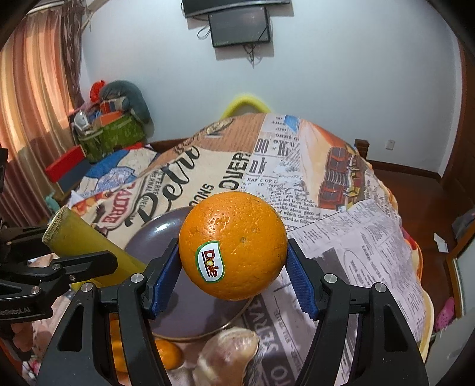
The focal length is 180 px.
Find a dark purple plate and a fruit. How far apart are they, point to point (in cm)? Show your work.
Dark purple plate: at (193, 314), depth ≈ 16.5 cm
Fruit: at (233, 237), depth ≈ 8.7 cm
Gap across the image ≈ 11.4 cm
Depth gap = 16.5 − 8.7 = 7.8 cm
Straight-line distance = √(gap across the image² + depth gap²) = √(11.4² + 7.8²) = 13.8 cm
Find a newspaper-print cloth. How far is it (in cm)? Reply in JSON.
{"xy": [332, 204], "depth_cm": 28.4}
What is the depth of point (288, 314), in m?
0.157
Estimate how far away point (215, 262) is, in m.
0.082
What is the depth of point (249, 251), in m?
0.085
